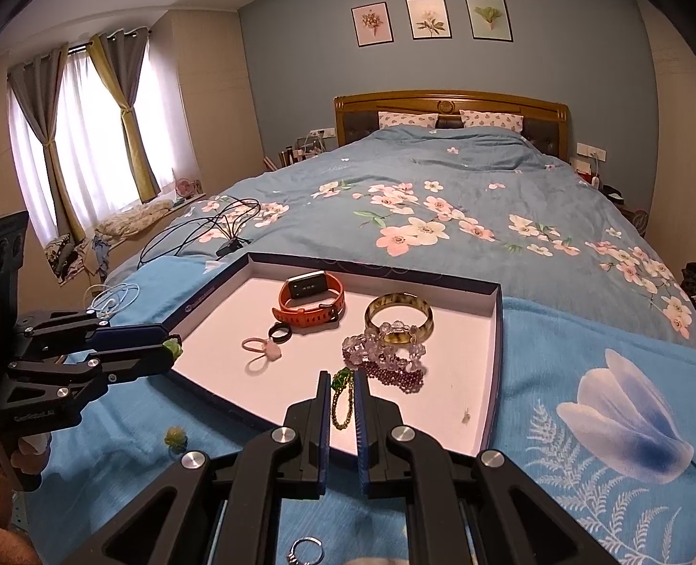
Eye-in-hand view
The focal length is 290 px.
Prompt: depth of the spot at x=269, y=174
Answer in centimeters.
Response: about 130 cm

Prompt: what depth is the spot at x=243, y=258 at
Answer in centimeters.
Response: about 35 cm

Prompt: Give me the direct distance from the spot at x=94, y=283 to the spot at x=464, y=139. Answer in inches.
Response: about 103 in

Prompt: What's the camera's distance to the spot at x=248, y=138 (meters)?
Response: about 2.53 m

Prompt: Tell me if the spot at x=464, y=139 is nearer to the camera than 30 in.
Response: no

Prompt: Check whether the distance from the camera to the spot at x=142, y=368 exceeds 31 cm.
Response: no

